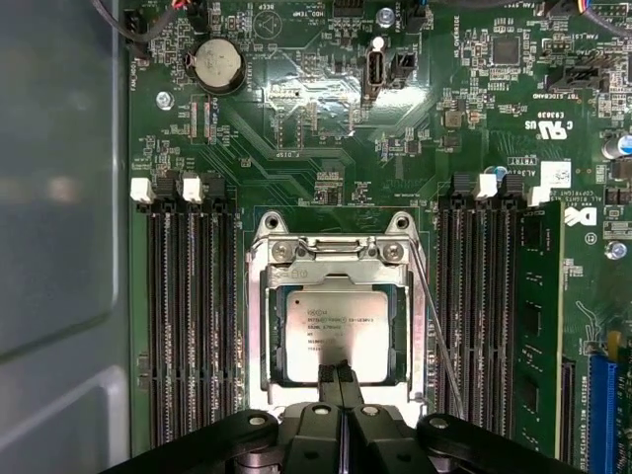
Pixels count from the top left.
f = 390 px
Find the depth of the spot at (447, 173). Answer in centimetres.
16.8 centimeters

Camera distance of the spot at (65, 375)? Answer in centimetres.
13.1 centimeters

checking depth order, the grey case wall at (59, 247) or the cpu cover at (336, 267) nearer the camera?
The grey case wall

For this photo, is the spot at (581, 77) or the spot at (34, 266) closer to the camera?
The spot at (34, 266)

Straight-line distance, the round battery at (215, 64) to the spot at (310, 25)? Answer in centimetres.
4.4 centimeters

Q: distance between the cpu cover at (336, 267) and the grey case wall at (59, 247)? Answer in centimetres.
9.9 centimeters

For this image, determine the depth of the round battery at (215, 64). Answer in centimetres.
16.1 centimeters

